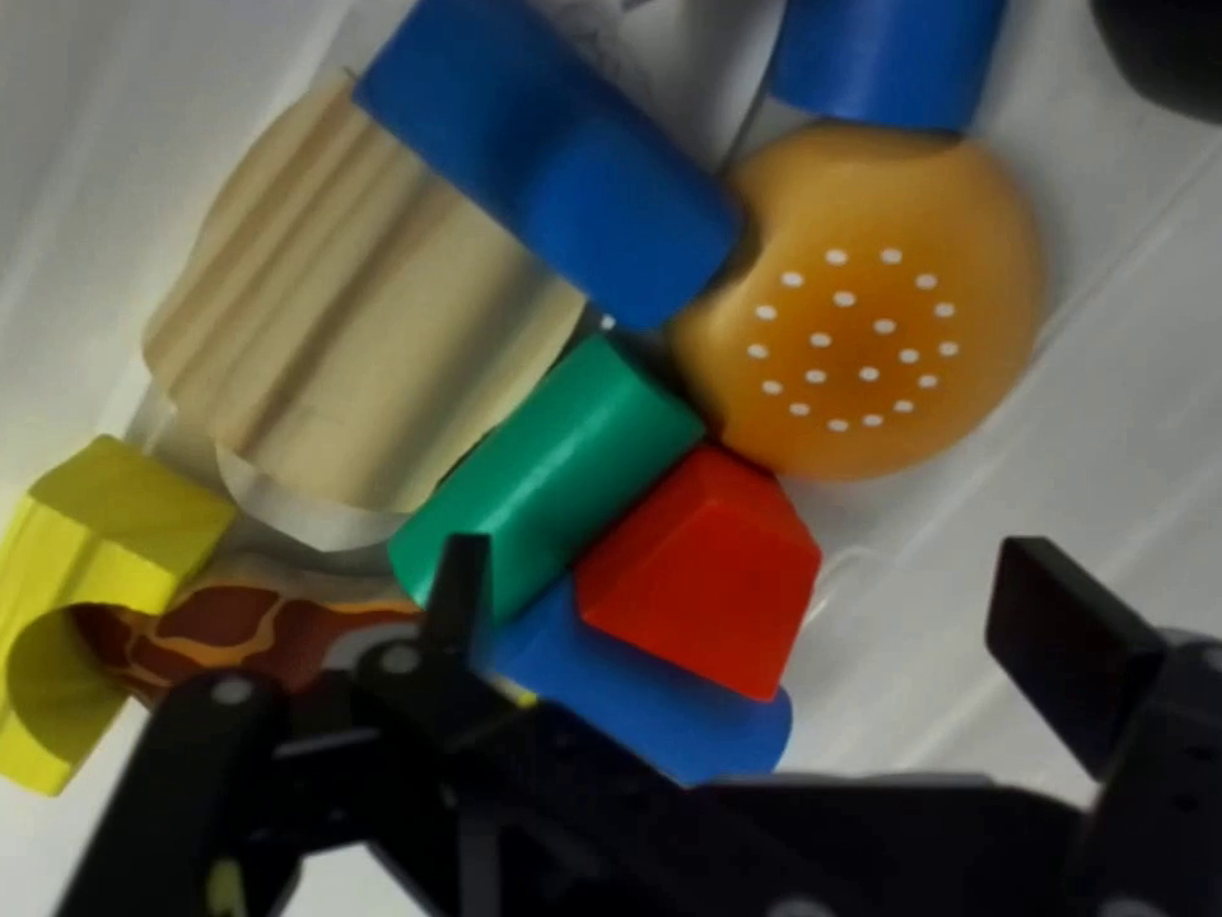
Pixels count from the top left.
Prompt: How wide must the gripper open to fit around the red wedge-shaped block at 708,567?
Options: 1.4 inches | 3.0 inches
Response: 1.4 inches

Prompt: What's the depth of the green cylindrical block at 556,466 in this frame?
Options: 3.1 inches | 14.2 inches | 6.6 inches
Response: 6.6 inches

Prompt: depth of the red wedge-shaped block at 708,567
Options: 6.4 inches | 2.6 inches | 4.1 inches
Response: 6.4 inches

